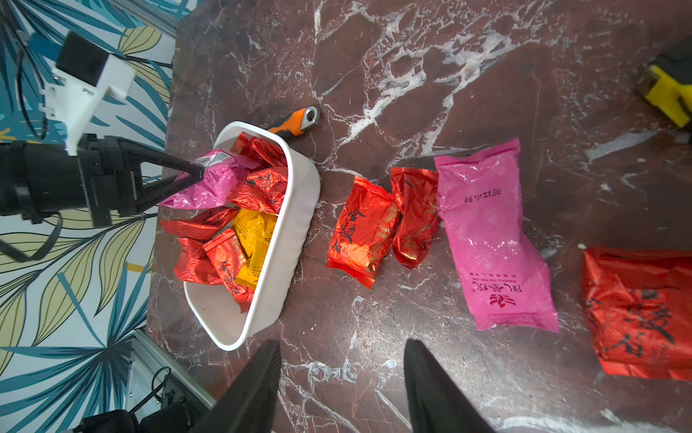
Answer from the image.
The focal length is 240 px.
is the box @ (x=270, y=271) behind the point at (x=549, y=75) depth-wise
yes
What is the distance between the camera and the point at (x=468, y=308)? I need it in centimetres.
approx. 20.6 cm
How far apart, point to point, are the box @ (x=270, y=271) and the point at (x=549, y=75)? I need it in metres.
approx. 0.294 m
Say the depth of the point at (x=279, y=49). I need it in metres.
approx. 0.367 m
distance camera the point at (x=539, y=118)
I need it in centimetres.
approx. 18.7 cm
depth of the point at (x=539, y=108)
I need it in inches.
approx. 7.4 in
